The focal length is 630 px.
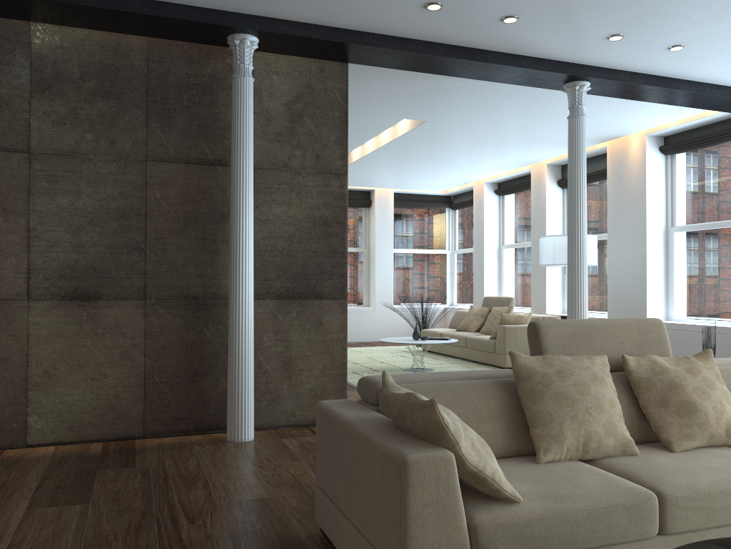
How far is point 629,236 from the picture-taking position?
816cm

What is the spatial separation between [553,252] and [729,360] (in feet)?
14.0

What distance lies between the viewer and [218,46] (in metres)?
4.77

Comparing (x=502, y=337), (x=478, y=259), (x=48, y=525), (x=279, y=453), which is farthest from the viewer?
(x=478, y=259)

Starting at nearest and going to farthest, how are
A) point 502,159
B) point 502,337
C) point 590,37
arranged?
point 590,37, point 502,337, point 502,159

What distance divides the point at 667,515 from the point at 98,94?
4278mm

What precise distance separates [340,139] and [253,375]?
199 cm

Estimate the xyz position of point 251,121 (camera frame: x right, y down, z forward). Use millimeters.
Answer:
(-824, -1102, 4579)

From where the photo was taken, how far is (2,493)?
336 centimetres

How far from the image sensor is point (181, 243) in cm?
466

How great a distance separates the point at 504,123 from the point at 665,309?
315 centimetres

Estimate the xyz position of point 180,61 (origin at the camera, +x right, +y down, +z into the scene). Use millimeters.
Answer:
(-1363, -1569, 4676)

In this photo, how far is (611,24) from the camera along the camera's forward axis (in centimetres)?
458

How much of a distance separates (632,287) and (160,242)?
19.8 ft

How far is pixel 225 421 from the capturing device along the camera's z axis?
4.75 m

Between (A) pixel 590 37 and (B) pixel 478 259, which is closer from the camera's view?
(A) pixel 590 37

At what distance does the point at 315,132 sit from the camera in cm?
502

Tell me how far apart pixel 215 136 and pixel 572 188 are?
307cm

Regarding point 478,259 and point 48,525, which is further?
point 478,259

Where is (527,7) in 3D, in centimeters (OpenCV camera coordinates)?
(110, -181, 430)

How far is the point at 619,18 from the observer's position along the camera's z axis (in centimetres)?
447

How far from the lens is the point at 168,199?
463 centimetres

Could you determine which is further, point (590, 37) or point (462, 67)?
point (462, 67)
